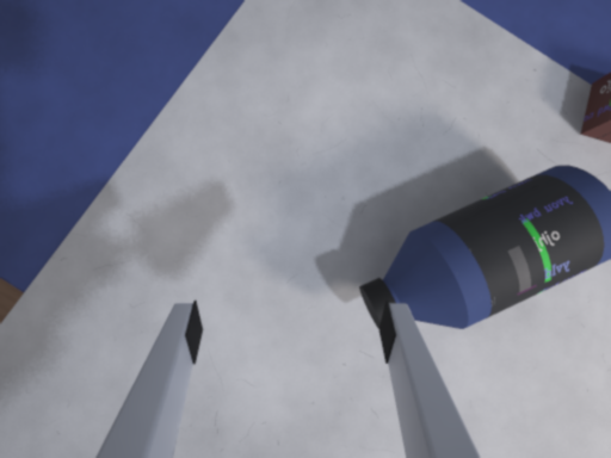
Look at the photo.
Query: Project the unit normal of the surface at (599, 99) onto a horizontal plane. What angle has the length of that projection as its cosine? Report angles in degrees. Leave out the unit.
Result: 0
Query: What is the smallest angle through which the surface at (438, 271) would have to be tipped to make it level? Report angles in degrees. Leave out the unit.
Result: 38
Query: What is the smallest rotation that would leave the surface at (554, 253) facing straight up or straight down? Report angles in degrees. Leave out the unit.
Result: 16
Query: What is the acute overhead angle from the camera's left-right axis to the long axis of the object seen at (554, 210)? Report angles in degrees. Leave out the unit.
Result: 24
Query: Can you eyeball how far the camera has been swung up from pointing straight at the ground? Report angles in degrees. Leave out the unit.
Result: 6
